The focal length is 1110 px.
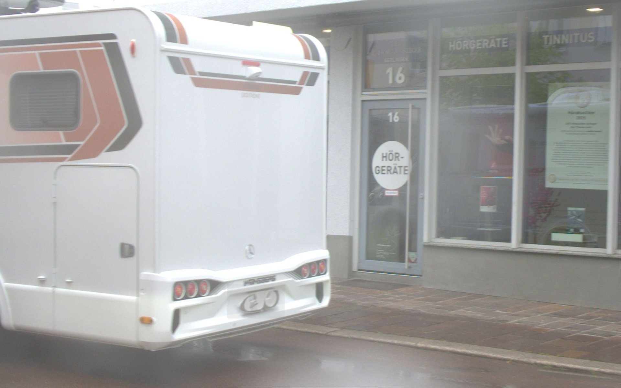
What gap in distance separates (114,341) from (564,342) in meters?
4.30

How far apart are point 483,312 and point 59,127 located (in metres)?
5.53

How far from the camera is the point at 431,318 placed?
11094 millimetres

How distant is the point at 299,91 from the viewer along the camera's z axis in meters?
8.35

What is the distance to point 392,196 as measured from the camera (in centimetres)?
1462

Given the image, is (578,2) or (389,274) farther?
(389,274)

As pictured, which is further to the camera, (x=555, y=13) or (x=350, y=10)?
(x=350, y=10)

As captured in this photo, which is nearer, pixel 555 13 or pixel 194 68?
pixel 194 68

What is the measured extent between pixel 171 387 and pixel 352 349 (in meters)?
2.56

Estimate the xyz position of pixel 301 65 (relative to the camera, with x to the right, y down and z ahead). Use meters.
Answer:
(-0.05, -0.94, 8.36)

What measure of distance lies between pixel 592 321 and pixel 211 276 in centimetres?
512

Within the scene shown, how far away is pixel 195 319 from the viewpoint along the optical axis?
7311 millimetres

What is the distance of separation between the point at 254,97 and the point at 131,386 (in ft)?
7.14

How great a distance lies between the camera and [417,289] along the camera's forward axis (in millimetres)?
13335

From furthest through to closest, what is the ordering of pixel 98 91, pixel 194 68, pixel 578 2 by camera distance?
pixel 578 2 > pixel 98 91 > pixel 194 68

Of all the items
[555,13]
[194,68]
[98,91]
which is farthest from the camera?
[555,13]

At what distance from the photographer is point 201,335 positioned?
24.0ft

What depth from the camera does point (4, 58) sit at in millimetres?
8240

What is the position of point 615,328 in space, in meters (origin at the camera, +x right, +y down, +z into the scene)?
(3.00, 1.35, 10.82)

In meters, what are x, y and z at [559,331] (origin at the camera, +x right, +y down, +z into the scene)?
(2.42, 1.35, 10.67)

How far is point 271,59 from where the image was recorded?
7982mm

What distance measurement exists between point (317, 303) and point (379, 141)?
563 cm

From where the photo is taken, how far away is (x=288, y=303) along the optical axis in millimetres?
8156
